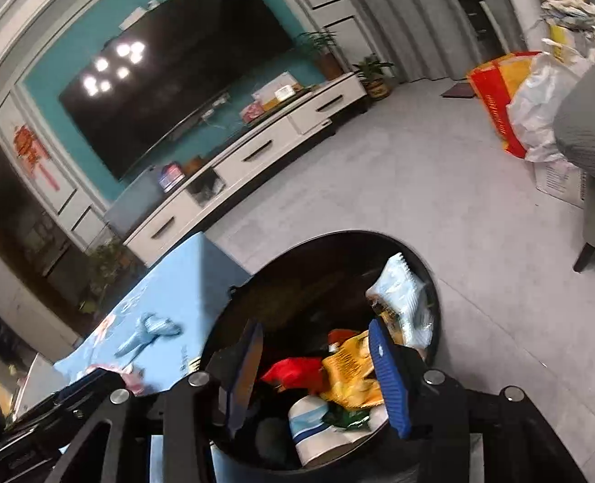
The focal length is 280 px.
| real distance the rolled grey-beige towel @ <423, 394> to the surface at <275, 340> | Not in the image |
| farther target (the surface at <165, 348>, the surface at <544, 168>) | The surface at <544, 168> |
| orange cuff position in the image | No orange cuff in this image |
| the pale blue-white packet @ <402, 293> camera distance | 7.4 inches |
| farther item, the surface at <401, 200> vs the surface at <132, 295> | The surface at <401, 200> |
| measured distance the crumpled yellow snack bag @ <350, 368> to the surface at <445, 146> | 44.1 inches |
